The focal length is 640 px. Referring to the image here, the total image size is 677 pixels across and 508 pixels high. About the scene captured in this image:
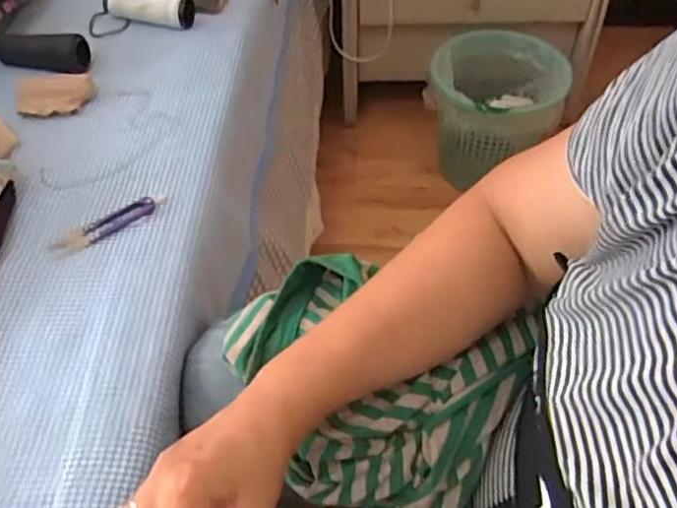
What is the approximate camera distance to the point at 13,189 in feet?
2.05

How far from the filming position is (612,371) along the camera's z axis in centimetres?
29.2

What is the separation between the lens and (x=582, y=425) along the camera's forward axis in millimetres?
297

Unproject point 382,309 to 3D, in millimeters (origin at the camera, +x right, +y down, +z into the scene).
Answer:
(29, 37, 423)

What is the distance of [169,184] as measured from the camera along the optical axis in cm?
64.5

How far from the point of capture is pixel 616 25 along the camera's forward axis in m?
1.60

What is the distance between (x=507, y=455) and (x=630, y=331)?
181 mm

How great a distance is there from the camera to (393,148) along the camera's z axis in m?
1.41

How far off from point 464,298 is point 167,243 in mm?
304

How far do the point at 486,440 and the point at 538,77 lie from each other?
980 millimetres

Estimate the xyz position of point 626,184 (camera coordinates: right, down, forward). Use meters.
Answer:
(0.134, -0.032, 0.301)

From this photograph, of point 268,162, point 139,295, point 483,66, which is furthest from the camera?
point 483,66

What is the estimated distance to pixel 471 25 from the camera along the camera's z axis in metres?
1.26

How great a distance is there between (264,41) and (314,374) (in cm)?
63.5

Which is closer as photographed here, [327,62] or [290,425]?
[290,425]

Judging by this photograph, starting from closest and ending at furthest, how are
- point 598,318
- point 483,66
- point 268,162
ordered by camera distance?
point 598,318
point 268,162
point 483,66

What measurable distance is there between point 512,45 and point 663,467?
111.4cm

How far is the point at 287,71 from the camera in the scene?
101.3 cm

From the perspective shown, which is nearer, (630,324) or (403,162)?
(630,324)

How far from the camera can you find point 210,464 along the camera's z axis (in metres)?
0.37

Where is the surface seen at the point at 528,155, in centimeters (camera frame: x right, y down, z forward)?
(12.9, -6.7, 43.5)

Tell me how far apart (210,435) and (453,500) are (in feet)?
0.57

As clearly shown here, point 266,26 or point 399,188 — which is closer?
point 266,26
